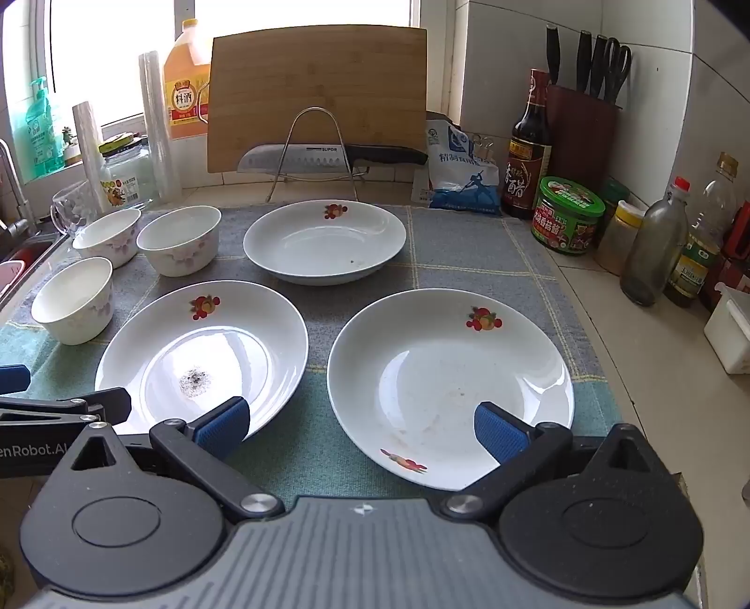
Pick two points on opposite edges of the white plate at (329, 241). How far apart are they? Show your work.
Actual size ~ 17.8 cm
Edge pixels: (243, 242), (404, 242)
Apparent size = 404 - 243 = 161 px
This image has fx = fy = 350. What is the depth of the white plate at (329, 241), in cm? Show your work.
Distance = focal length * actual size / apparent size = 350 * 17.8 / 161 = 38.7 cm
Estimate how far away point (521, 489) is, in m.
0.06
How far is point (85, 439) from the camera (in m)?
0.06
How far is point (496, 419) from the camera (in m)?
0.11
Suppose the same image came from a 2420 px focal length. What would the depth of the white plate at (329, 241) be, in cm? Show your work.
Distance = focal length * actual size / apparent size = 2420 * 17.8 / 161 = 267.6 cm
